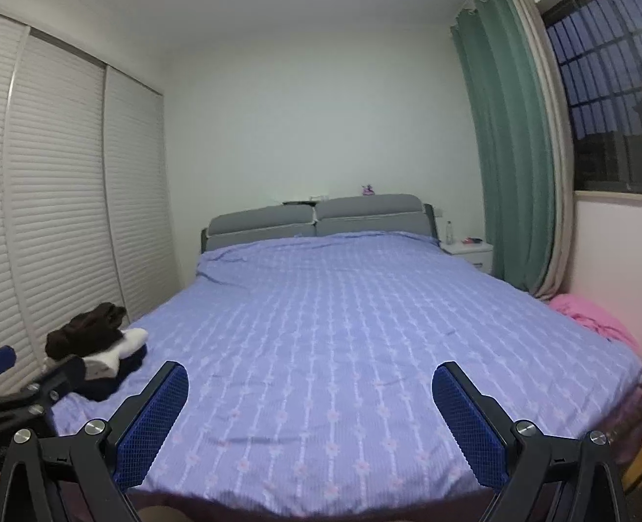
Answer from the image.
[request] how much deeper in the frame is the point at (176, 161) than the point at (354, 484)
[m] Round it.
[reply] 2.1 m
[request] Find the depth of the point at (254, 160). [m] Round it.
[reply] 2.5 m
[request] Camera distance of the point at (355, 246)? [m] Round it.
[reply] 2.0 m
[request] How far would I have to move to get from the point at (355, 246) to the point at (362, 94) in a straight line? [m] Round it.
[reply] 1.5 m
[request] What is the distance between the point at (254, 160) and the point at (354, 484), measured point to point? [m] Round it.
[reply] 2.5 m
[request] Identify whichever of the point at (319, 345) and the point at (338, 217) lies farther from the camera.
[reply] the point at (338, 217)
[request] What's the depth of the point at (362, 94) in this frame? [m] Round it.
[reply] 2.4 m
